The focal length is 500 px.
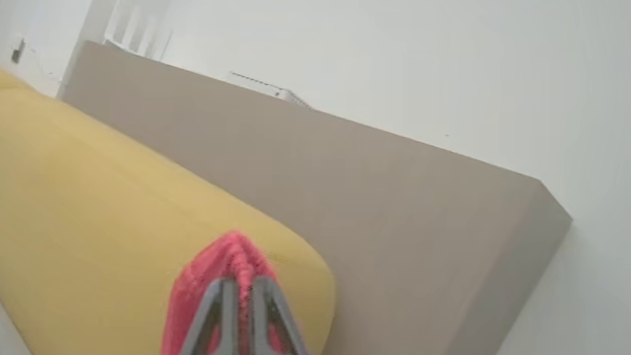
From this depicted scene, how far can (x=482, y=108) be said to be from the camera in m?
1.097

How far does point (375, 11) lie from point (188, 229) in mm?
876

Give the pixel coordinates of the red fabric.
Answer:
(229, 254)

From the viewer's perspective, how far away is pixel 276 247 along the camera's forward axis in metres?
0.669

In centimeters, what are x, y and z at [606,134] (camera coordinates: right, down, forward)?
(50.1, -7.0, 95.4)

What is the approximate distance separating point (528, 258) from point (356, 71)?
26.15 inches

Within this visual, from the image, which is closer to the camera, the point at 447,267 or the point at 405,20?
the point at 447,267

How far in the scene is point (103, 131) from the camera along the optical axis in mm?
1022

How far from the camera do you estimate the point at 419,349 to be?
0.735 meters

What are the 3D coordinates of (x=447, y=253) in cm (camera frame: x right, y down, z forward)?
(19.4, 11.4, 76.4)

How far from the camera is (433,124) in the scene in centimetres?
114.4

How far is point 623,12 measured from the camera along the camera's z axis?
3.304 ft

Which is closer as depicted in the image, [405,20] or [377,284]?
[377,284]

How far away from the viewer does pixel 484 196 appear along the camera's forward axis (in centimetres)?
76.3

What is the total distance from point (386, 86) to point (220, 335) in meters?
1.197

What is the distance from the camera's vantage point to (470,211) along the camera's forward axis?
76.7 centimetres

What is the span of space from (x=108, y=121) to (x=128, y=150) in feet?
1.955

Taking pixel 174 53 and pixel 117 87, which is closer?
pixel 117 87
